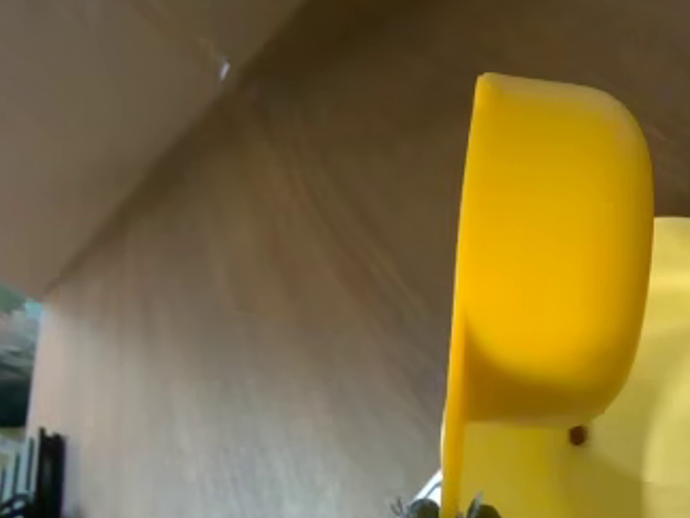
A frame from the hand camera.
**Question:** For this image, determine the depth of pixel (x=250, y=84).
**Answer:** About 88.0 cm from the camera.

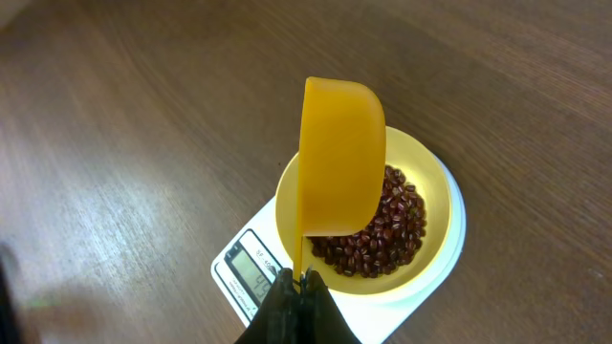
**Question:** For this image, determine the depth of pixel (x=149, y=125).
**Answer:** About 41.9 cm from the camera.

